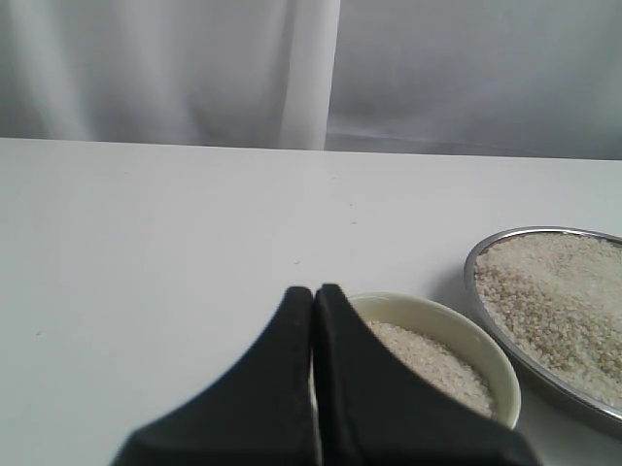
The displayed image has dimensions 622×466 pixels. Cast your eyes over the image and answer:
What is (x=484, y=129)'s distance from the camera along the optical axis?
771 millimetres

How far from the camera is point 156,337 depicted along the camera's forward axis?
1.175 ft

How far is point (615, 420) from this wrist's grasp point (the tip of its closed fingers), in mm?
240

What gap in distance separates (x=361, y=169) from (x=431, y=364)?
1.109 feet

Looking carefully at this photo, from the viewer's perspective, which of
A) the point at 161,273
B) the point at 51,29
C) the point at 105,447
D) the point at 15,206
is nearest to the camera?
the point at 105,447

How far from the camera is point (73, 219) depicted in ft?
1.585

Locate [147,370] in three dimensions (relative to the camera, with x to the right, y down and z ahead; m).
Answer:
(-0.112, 0.110, 0.333)

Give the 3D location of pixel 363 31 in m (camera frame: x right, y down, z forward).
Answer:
(0.074, -0.243, 0.649)

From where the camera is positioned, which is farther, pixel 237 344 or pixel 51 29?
pixel 51 29

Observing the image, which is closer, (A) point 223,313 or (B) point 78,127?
(A) point 223,313

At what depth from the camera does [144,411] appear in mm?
307

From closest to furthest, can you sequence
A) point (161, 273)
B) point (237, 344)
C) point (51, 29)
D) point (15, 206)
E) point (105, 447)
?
point (105, 447), point (237, 344), point (161, 273), point (15, 206), point (51, 29)

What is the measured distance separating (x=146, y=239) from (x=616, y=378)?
39.4cm

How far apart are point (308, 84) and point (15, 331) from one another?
440mm

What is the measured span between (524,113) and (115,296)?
0.654 metres

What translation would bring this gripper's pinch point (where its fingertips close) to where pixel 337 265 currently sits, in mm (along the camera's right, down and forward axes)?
(25, 18, 320)

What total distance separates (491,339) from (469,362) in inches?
0.83

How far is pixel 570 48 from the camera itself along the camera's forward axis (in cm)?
69.9

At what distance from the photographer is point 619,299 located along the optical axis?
377 mm

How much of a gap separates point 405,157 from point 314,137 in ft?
0.431

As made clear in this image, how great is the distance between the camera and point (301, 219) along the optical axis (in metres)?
0.502

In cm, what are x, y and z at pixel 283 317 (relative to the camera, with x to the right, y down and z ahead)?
(-0.5, 2.2, 9.7)

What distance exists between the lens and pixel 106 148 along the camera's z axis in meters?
0.626

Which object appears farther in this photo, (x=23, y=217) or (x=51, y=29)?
(x=51, y=29)

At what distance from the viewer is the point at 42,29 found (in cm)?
59.9

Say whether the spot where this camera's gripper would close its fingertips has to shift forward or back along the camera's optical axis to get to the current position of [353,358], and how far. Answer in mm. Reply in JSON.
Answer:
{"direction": "back", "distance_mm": 39}

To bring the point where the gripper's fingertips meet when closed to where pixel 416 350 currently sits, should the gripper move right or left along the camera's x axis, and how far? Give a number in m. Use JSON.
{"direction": "right", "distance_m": 0.071}
